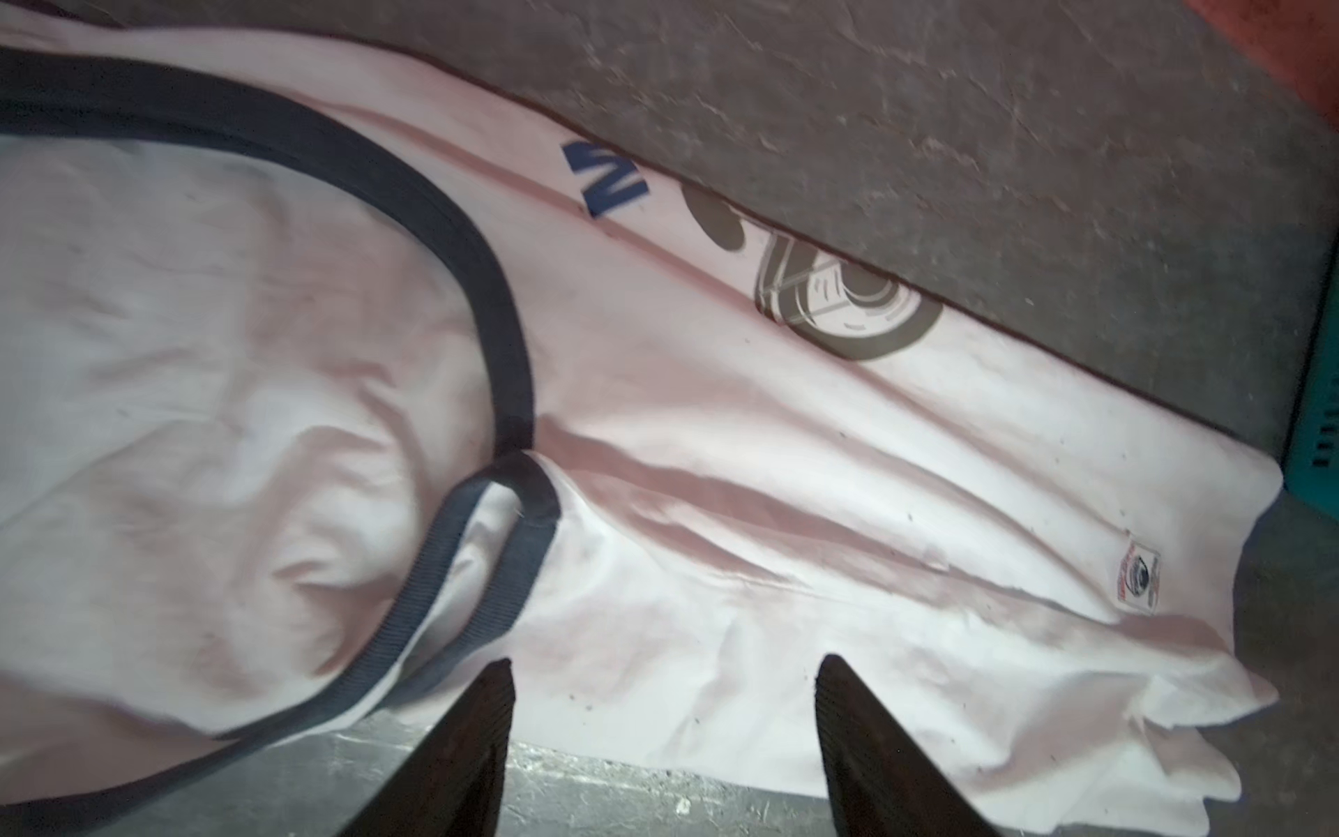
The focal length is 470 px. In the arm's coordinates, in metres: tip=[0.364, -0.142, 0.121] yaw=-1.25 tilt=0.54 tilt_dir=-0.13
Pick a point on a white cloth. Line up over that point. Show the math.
White cloth: at (913, 510)
Going straight down, the gripper lands at: (595, 549)
Offset right in the image ≈ 0.165 m
Offset up in the image ≈ 0.007 m
Image right, in the arm's axes = (cos(yaw), sin(yaw)) = (cos(-1.25), sin(-1.25)) = (0.315, -0.949)
Image up, in the arm's axes = (-sin(yaw), cos(yaw)) = (0.949, 0.315)
Move = offset right × image right + offset up × image up = 0.165 × (0.315, -0.949) + 0.007 × (0.949, 0.315) = (0.059, -0.154) m
Target = tip + move = (0.364, -0.142) + (0.059, -0.154) = (0.423, -0.296) m
Distance to move = √(0.059² + (-0.154)²) = 0.165 m
Lined up before the move (within 0.02 m)? 0.165 ≥ 0.02, so no
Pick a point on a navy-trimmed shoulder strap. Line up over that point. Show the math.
Navy-trimmed shoulder strap: at (346, 158)
Going straight down, the gripper lands at: (595, 549)
Offset right in the image ≈ -0.091 m
Offset up in the image ≈ 0.139 m
Image right, in the arm's axes = (cos(yaw), sin(yaw)) = (cos(-1.25), sin(-1.25)) = (0.315, -0.949)
Image up, in the arm's axes = (-sin(yaw), cos(yaw)) = (0.949, 0.315)
Move = offset right × image right + offset up × image up = -0.091 × (0.315, -0.949) + 0.139 × (0.949, 0.315) = (0.103, 0.130) m
Target = tip + move = (0.364, -0.142) + (0.103, 0.130) = (0.467, -0.012) m
Distance to move = √(0.103² + 0.130²) = 0.166 m
Lined up before the move (within 0.02 m)? 0.166 ≥ 0.02, so no
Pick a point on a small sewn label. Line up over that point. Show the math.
Small sewn label: at (1137, 585)
Going straight down, the gripper lands at: (595, 549)
Offset right in the image ≈ 0.333 m
Offset up in the image ≈ -0.043 m
Image right, in the arm's axes = (cos(yaw), sin(yaw)) = (cos(-1.25), sin(-1.25)) = (0.315, -0.949)
Image up, in the arm's axes = (-sin(yaw), cos(yaw)) = (0.949, 0.315)
Move = offset right × image right + offset up × image up = 0.333 × (0.315, -0.949) + (-0.043) × (0.949, 0.315) = (0.064, -0.330) m
Target = tip + move = (0.364, -0.142) + (0.064, -0.330) = (0.428, -0.472) m
Distance to move = √(0.064² + (-0.330)²) = 0.336 m
Lined up before the move (within 0.02 m)? 0.336 ≥ 0.02, so no
